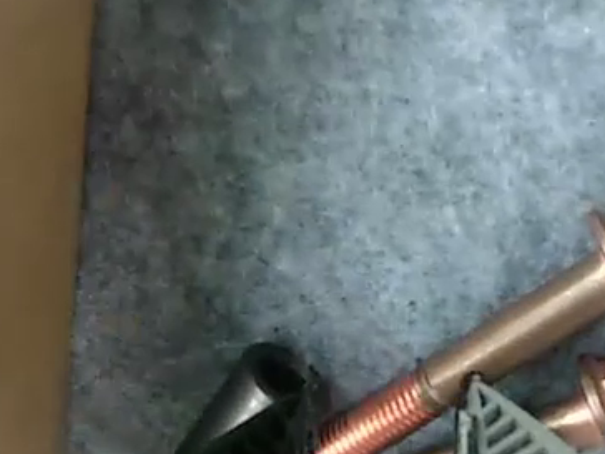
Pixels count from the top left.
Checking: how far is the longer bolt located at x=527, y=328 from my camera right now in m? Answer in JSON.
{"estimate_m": 0.118}
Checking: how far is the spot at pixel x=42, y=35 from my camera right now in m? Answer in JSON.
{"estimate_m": 0.113}
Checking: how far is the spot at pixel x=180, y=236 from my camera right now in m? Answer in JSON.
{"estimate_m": 0.136}
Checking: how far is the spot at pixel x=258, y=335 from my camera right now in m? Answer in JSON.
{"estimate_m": 0.138}
